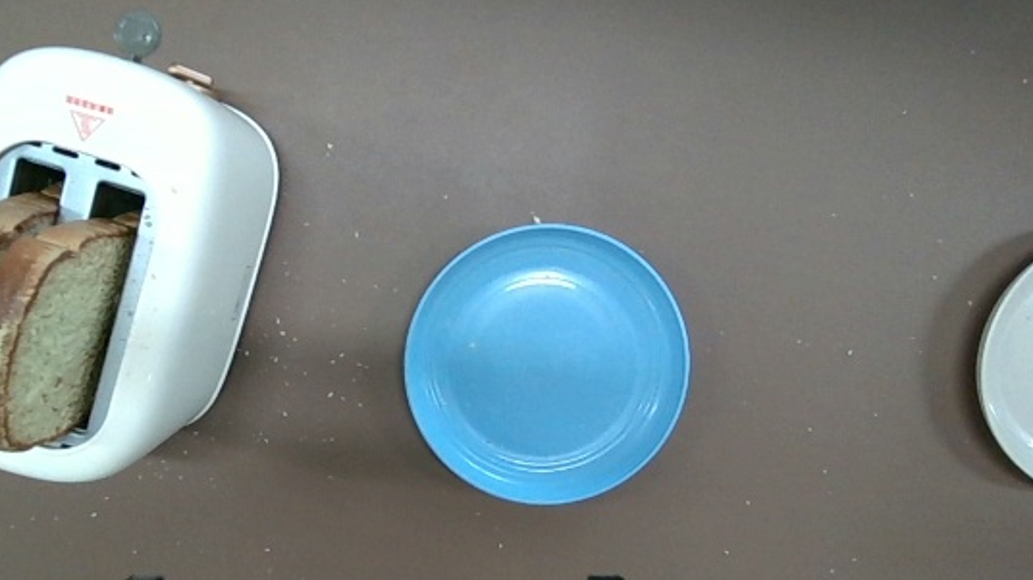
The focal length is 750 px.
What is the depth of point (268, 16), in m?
0.514
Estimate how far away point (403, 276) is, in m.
0.535
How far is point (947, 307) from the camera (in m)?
0.544
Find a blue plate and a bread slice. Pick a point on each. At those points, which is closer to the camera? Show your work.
Blue plate: pixel (548, 361), depth ≈ 53.6 cm
Bread slice: pixel (43, 324), depth ≈ 32.3 cm
Compare the depths: 32.3 < 53.6
Closer to the camera: bread slice
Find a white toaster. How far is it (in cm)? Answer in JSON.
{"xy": [133, 135], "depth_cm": 36.5}
